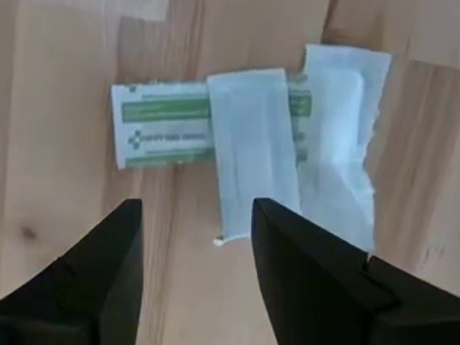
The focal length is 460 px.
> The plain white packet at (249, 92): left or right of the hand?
right
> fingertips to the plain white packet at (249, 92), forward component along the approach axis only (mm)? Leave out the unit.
31
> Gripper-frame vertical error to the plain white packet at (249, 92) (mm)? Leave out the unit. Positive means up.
+24
